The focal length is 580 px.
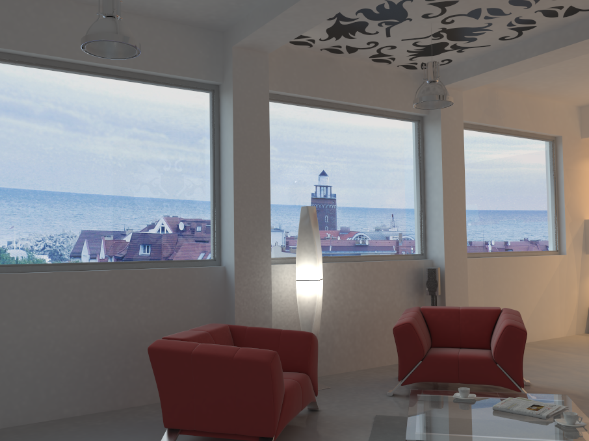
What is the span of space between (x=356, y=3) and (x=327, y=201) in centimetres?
219

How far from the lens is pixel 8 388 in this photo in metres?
4.55

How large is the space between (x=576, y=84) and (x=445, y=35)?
2.89m

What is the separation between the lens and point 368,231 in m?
6.73

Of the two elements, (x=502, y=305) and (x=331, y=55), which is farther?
(x=502, y=305)

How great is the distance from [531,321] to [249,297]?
460 cm

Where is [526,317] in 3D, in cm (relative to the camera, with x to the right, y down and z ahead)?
(323, 136, 800)

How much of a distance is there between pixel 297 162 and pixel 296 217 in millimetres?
600

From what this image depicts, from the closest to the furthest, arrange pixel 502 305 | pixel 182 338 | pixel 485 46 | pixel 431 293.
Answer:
pixel 182 338 < pixel 485 46 < pixel 431 293 < pixel 502 305

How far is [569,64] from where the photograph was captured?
22.4 ft

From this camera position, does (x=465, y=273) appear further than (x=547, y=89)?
No

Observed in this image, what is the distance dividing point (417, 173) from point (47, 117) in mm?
4303

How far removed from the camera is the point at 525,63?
20.1 ft

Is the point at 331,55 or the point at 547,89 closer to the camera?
the point at 331,55

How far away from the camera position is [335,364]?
6.22 metres

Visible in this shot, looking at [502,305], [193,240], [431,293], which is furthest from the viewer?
[502,305]

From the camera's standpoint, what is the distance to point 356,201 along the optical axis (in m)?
6.65

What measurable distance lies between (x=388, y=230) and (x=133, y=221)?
3060 millimetres

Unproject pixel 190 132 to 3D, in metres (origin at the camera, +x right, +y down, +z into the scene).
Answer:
(-1.01, -0.85, 5.60)

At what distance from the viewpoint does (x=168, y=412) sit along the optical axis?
399cm

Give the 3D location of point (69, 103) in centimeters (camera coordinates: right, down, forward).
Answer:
(-195, -101, 502)

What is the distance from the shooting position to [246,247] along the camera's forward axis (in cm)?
550

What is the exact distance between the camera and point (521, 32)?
5763 mm
